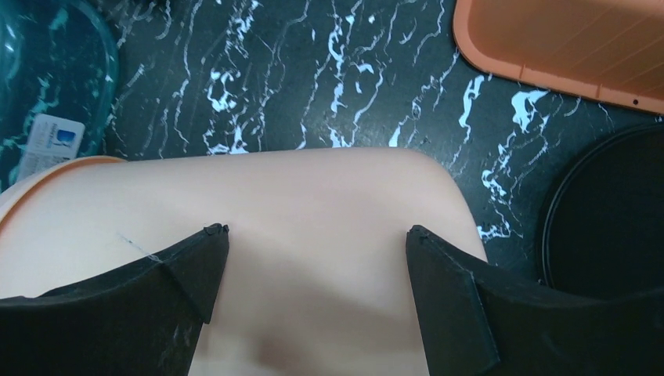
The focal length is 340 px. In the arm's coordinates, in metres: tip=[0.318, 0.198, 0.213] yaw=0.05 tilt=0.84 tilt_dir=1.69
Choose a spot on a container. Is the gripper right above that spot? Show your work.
Container: at (579, 47)
Spot straight below the gripper: (315, 230)
Offset right in the image ≈ 0.204 m
Offset up in the image ≈ 0.130 m
Image right, in the arm's axes = (cos(yaw), sin(yaw)) = (cos(0.05), sin(0.05)) = (0.999, 0.050)
Image up, in the arm's axes = (-sin(yaw), cos(yaw)) = (-0.050, 0.999)
Move = offset right × image right + offset up × image up = 0.204 × (0.999, 0.050) + 0.130 × (-0.050, 0.999) = (0.197, 0.140) m
New position = tip + move = (0.318, 0.198) + (0.197, 0.140) = (0.515, 0.338) m
Distance to move = √(0.197² + 0.140²) = 0.242 m
Lined up (within 0.02 m)? 0.242 ≥ 0.02, so no
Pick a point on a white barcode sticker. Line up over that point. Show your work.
White barcode sticker: at (56, 132)
Spot straight below the gripper: (315, 230)
Offset right in the image ≈ -0.269 m
Offset up in the image ≈ 0.070 m
Image right, in the arm's axes = (cos(yaw), sin(yaw)) = (cos(0.05), sin(0.05)) = (0.999, 0.050)
Image up, in the arm's axes = (-sin(yaw), cos(yaw)) = (-0.050, 0.999)
Move = offset right × image right + offset up × image up = -0.269 × (0.999, 0.050) + 0.070 × (-0.050, 0.999) = (-0.272, 0.056) m
New position = tip + move = (0.318, 0.198) + (-0.272, 0.056) = (0.046, 0.254) m
Distance to move = √((-0.272)² + 0.056²) = 0.278 m
Lined up before moving (within 0.02 m)? 0.278 ≥ 0.02, so no
